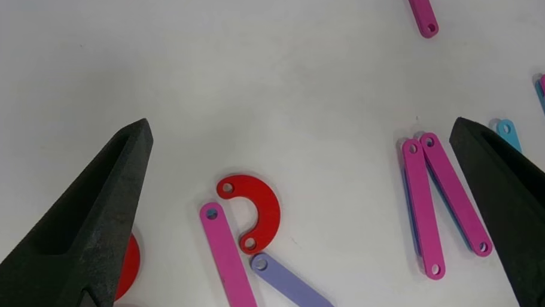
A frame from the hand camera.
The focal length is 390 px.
Distance, pixel (234,72) to pixel (456,213)?
[a] 46.3 cm [b] 24.8 cm
[b]

Give the depth of pixel (332,233) relative to the camera.
[a] 16.4 cm [b] 34.8 cm [c] 7.7 cm [d] 73.8 cm
[b]

Could you check which is nearer to the camera, pixel (507,40) or pixel (456,213)?
[a] pixel (456,213) [b] pixel (507,40)
[a]

What is the distance between the camera and pixel (151,173)?
[a] 21.4 cm [b] 32.5 cm
[b]

Of pixel (234,72) and pixel (489,54), which is a longer way from the camera?
[a] pixel (489,54) [b] pixel (234,72)
[a]

Tell me the distance from the viewpoint to pixel (456,240).
[a] 226.8 cm [b] 124.1 cm [c] 37.2 cm [d] 67.9 cm
[c]

